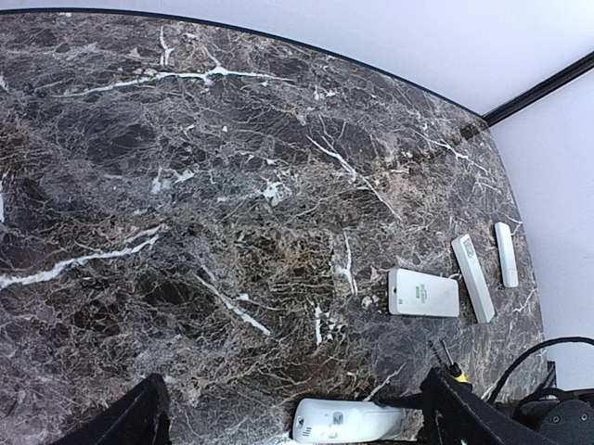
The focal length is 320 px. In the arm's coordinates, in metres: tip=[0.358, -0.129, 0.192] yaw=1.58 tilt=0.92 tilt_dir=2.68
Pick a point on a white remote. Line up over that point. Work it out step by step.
White remote: at (462, 246)
Spot straight below the gripper: (186, 359)
Offset right in the picture ~ 0.388 m
Offset up in the picture ~ 0.141 m
Picture right, in the arm's axes = (cos(yaw), sin(yaw)) = (cos(1.58), sin(1.58)) = (-0.009, 1.000)
Picture up, in the arm's axes = (-sin(yaw), cos(yaw)) = (-1.000, -0.009)
Move = offset right * picture right + offset up * picture up = 0.388 * (-0.009, 1.000) + 0.141 * (-1.000, -0.009) = (-0.144, 0.387) m
Target = tip + move = (0.358, -0.129) + (-0.144, 0.387) = (0.214, 0.258) m
Length of the move = sqrt((-0.144)**2 + 0.387**2) = 0.413 m
Already lined up (within 0.02 m)? 0.413 >= 0.02, so no
